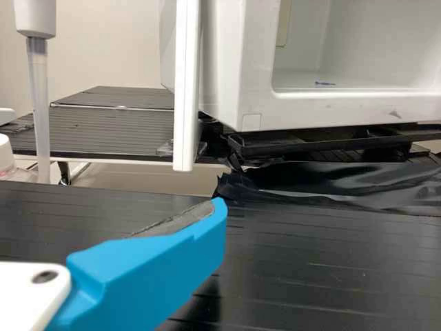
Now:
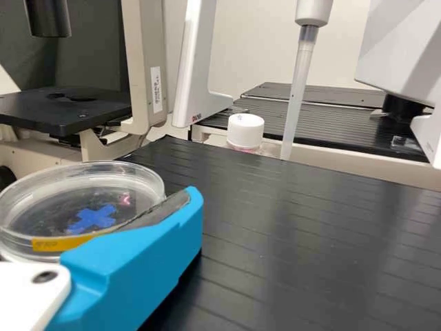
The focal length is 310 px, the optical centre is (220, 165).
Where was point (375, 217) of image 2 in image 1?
[79, 238]
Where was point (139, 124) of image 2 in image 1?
out of view
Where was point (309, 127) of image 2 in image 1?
[98, 137]
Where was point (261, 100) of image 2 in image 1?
[71, 108]
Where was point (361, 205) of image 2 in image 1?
[76, 226]
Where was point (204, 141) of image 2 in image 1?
out of view
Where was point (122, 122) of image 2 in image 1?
out of view
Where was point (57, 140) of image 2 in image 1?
out of view
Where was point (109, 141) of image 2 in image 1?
out of view
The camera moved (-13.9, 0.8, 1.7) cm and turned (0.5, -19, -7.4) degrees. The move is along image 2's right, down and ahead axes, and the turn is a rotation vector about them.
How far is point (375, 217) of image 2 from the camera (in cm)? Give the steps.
Same point in image 1: (79, 238)
Lens distortion: small
Without the rotation = (79, 238) rotated by (-0.5, 19, 7.4) degrees = (183, 223)
Parallax in x = 183 - 375 = -192 px
Pixels from centre = 183 - 220 = -37 px
Depth = (focal length * move right - pixels from centre * move ahead) / parallax = (310 * (-13.9) - (-37) * 1.7) / (-192) = (-4309 - (-62.9)) / (-192) = -4246.1 / (-192) = 22.1 cm
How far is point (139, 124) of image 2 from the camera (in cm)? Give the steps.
Same point in image 1: out of view, so can't triangulate
Estimated depth ~ 36.8 cm
